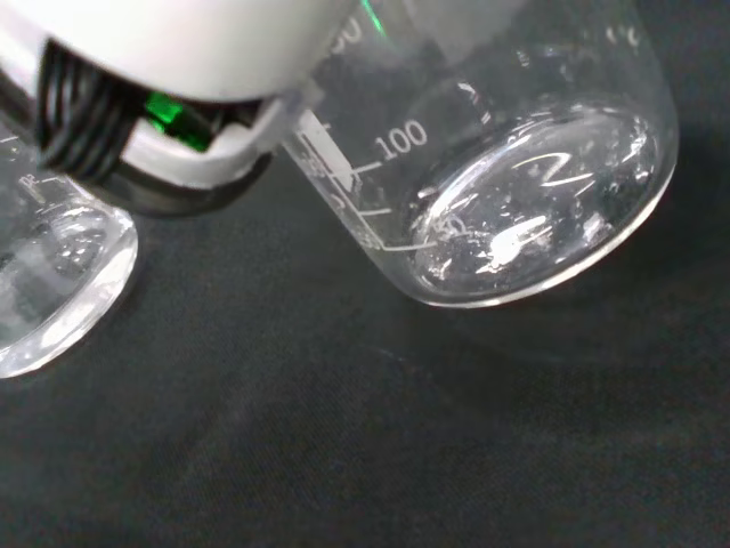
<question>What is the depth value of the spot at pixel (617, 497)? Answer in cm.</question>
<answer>Its depth is about 11 centimetres.</answer>
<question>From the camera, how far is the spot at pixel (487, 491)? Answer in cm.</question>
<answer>Roughly 12 centimetres.</answer>
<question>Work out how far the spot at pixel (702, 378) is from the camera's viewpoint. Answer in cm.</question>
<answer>Maybe 12 centimetres.</answer>
